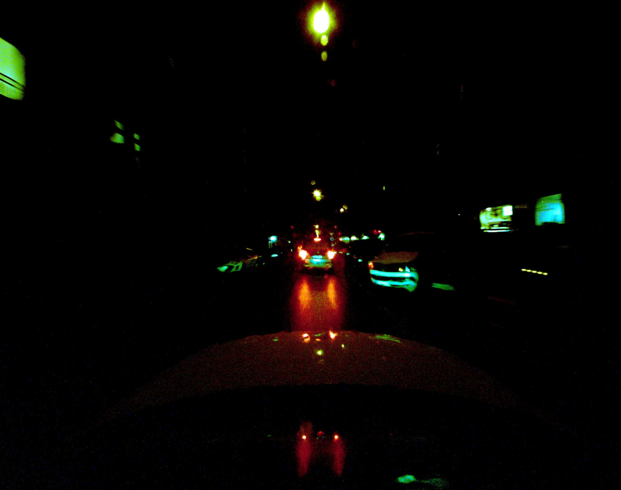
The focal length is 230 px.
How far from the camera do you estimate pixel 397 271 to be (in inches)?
265

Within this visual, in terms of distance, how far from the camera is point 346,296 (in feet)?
22.5

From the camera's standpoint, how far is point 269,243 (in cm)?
3811

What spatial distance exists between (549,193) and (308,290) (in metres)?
13.6

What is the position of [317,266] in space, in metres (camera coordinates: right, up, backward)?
(0.14, -1.29, -13.08)

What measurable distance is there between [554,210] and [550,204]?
37 cm

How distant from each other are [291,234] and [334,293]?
65.7 meters

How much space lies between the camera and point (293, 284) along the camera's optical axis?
9.11 m

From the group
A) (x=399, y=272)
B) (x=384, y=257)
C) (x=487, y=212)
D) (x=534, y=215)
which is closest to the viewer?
(x=399, y=272)

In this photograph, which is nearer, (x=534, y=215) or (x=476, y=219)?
(x=534, y=215)

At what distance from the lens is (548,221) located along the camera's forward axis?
497 inches

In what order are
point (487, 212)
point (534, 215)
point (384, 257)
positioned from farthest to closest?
1. point (487, 212)
2. point (534, 215)
3. point (384, 257)

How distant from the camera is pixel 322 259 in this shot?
43.0 ft

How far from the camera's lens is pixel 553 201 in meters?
12.7

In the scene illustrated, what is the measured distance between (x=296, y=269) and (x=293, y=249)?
25617 mm

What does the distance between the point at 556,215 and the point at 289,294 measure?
15333mm

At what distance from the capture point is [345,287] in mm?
8330

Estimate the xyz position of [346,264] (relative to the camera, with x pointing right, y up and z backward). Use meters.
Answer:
(2.44, -1.59, -17.72)

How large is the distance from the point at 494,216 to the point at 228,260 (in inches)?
722

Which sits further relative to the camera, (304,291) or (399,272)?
(304,291)

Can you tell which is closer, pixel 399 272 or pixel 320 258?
pixel 399 272

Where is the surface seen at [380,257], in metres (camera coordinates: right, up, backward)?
(2.13, -0.43, -7.52)

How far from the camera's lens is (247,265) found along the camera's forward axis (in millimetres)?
13172
